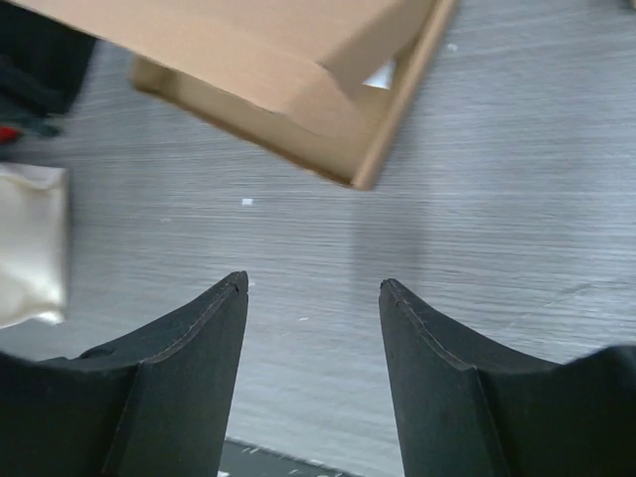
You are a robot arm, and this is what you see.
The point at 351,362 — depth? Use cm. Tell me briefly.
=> Roughly 26.9 centimeters.
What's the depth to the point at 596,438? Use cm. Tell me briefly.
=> Depth: 3.9 centimeters.
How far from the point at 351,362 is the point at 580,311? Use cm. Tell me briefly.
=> It comes to 14.3 centimeters.
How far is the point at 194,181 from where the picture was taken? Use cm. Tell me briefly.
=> Somewhere near 31.0 centimeters.
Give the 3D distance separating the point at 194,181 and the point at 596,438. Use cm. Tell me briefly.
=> About 30.6 centimeters.
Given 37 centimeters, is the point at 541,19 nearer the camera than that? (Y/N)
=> Y
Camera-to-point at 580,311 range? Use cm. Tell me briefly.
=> That's 21.7 centimeters.
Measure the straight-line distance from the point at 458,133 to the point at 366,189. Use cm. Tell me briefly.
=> roughly 6.6 centimeters
